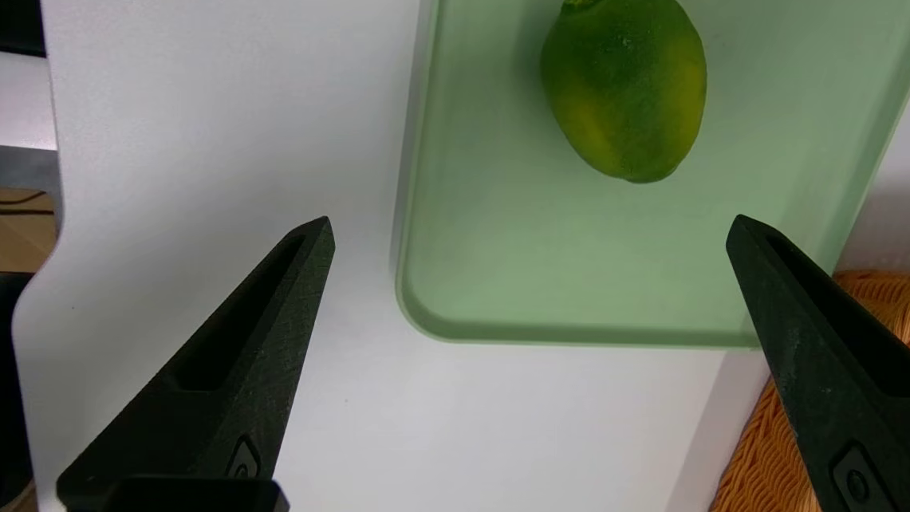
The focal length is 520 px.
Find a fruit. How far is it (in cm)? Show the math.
Position in the image: (624, 63)
Edges: (541, 80), (706, 80)
Span in pixels = 706 - 541 = 165 px
True span: about 6.5 cm
Distance = focal length * true span / span in pixels = 520 * 6.5 / 165 = 20.5 cm
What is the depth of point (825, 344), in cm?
8.2
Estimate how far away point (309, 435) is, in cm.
28.4
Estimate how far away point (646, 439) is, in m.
0.35
